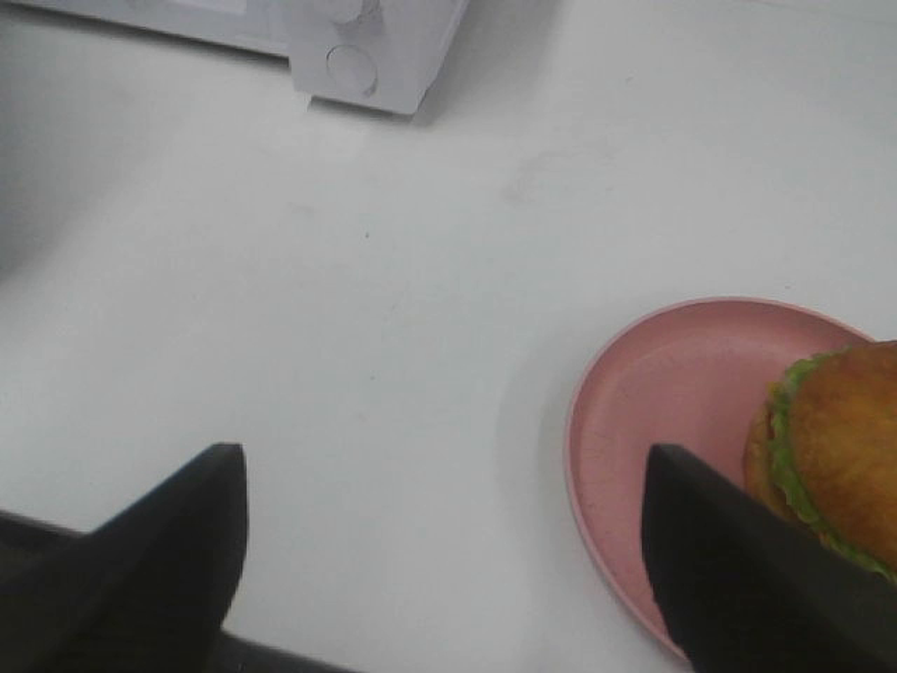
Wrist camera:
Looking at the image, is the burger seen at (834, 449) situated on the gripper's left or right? right
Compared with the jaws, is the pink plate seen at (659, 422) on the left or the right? right
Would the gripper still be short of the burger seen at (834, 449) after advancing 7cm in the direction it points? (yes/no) yes
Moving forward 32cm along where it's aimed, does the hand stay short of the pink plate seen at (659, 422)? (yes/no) no
